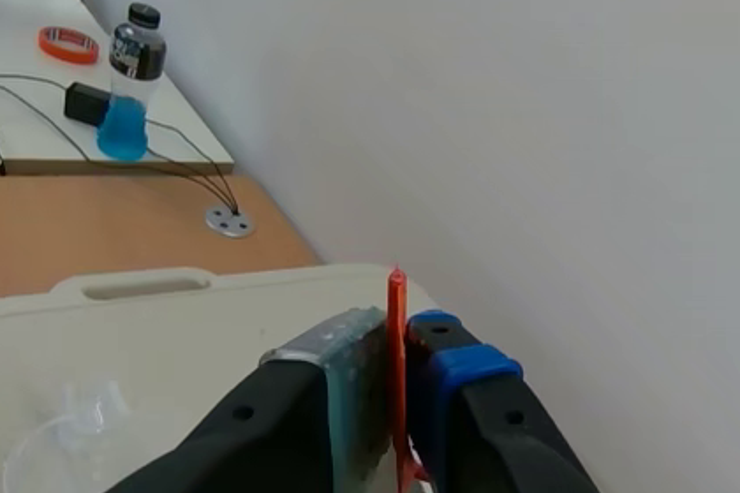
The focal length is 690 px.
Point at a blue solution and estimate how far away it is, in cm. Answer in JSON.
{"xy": [122, 136], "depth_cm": 102.0}
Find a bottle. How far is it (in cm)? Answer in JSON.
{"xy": [136, 57], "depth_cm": 93.4}
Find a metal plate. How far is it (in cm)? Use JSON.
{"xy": [231, 224], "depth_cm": 103.6}
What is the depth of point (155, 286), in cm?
57.9
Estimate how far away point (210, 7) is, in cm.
116.2
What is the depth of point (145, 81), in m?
0.972
